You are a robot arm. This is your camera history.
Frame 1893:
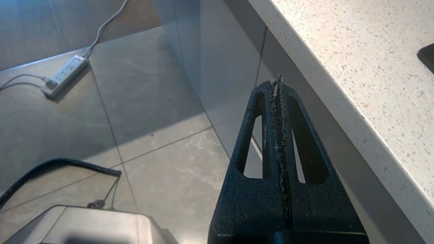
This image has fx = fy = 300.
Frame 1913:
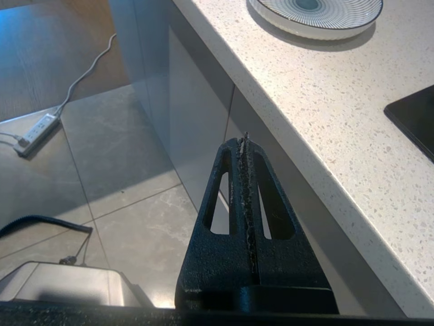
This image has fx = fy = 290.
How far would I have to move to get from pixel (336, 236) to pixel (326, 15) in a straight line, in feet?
1 ft.
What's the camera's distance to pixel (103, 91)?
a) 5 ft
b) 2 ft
a
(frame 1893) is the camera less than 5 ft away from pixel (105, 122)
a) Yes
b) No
a
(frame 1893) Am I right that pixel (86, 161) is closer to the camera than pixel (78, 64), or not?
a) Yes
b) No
a
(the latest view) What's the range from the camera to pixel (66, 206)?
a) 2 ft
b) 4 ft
b
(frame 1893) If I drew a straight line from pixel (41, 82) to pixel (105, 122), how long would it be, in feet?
1 ft.
